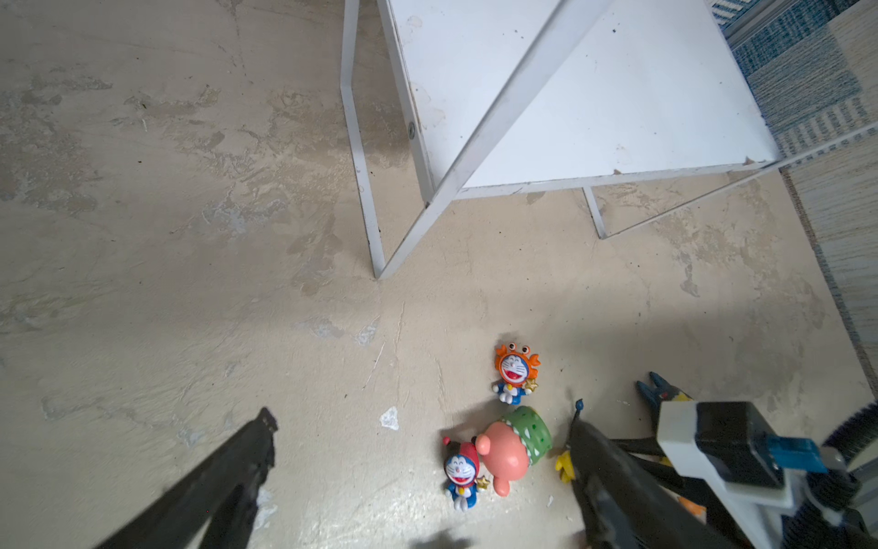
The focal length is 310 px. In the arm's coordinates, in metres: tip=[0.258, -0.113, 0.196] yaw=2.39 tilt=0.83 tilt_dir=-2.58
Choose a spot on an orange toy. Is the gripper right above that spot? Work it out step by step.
Orange toy: pixel (516, 367)
Spot straight below the gripper: (360, 402)
Gap right in the image ≈ 0.138 m
Gap up in the image ≈ 0.025 m
Image right, in the arm's axes = (cos(yaw), sin(yaw)) = (cos(2.39), sin(2.39)) = (-0.731, 0.683)
Image up, in the arm's axes = (-sin(yaw), cos(yaw)) = (-0.683, -0.731)
Move = gap right × image right + gap up × image up = 0.138 × (-0.731, 0.683) + 0.025 × (-0.683, -0.731) = (-0.118, 0.076) m
Target = tip + move = (0.258, -0.113) + (-0.118, 0.076) = (0.140, -0.037) m
Distance to move = √((-0.118)² + 0.076²) = 0.140 m
Lined up (within 0.02 m)? 0.140 ≥ 0.02, so no
